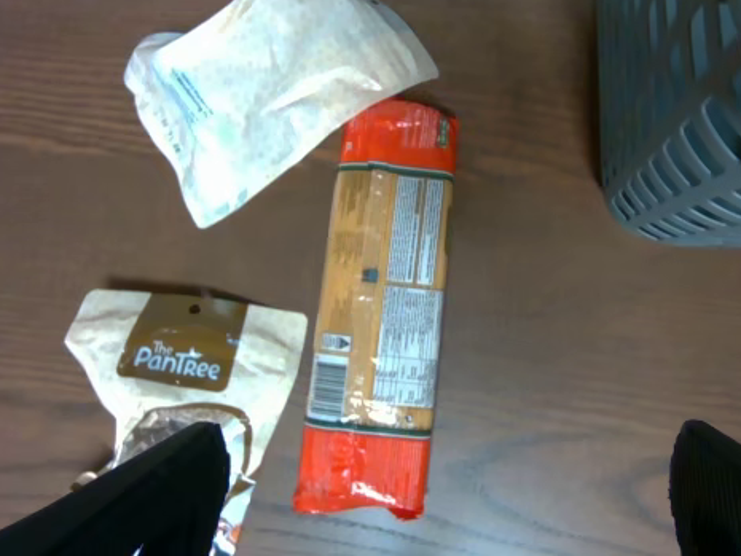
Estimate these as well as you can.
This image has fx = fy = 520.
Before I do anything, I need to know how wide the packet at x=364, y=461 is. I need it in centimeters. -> 8.3
